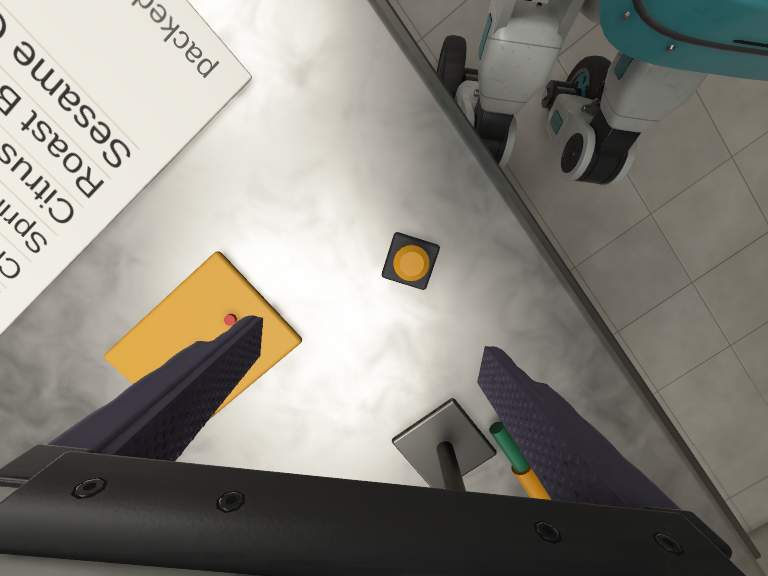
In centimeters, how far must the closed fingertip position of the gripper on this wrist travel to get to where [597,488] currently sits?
12.5

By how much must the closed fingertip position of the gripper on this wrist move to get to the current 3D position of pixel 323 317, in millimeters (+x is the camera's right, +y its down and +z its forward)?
(-59, -5, 175)

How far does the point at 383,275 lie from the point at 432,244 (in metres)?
0.059

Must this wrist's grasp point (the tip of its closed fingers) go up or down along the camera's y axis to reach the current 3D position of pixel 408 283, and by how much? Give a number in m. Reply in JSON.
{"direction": "up", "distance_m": 0.041}

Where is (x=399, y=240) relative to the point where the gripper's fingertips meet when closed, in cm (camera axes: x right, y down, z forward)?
(2.2, -8.5, 14.9)

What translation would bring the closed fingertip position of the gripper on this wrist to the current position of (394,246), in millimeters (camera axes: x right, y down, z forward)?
(17, -79, 150)

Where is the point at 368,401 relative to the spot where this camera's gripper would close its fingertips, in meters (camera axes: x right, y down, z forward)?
(-0.012, 0.093, 0.195)

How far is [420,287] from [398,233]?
0.060 m

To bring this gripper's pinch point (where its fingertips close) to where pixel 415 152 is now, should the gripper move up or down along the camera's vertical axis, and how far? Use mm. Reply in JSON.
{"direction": "up", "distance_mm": 170}

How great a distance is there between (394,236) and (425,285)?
0.060 m

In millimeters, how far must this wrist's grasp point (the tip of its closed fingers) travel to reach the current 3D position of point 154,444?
120

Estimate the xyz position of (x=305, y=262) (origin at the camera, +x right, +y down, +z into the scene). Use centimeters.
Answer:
(-8.2, -2.7, 36.7)

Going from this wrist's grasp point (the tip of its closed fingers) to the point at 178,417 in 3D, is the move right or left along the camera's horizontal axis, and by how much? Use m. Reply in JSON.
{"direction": "left", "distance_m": 0.060}

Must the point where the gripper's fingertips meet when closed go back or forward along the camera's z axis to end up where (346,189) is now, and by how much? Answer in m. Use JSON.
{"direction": "forward", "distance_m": 0.147}

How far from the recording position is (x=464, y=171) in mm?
348

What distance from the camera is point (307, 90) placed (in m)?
0.333

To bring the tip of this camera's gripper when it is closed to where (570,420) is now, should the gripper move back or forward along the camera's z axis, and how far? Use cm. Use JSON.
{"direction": "back", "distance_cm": 7.4}

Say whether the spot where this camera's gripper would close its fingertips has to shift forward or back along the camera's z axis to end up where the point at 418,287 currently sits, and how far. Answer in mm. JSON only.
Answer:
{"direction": "forward", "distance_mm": 160}

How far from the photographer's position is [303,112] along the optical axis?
13.25 inches

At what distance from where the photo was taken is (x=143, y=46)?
1.055ft
